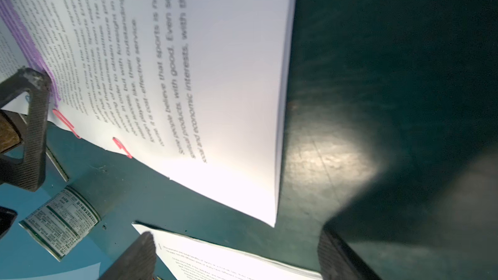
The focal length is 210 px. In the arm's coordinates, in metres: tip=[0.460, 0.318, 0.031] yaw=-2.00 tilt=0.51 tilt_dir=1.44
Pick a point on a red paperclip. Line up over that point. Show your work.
Red paperclip: pixel (119, 143)
Where the gripper would land: (251, 211)
Gap right in the image ≈ -0.100 m
Gap up in the image ≈ 0.004 m
Image right, in the arm's axes = (cos(yaw), sin(yaw)) = (cos(-2.00), sin(-2.00)) = (-0.416, -0.909)
Image up, in the arm's axes = (-sin(yaw), cos(yaw)) = (0.909, -0.416)
Move = gap right × image right + gap up × image up = -0.100 × (-0.416, -0.909) + 0.004 × (0.909, -0.416) = (0.045, 0.089) m
Target = tip + move = (0.460, 0.318) + (0.045, 0.089) = (0.505, 0.407) m
Distance to move = √(0.045² + 0.089²) = 0.100 m
Already lined up (within 0.02 m)? 0.100 ≥ 0.02, so no
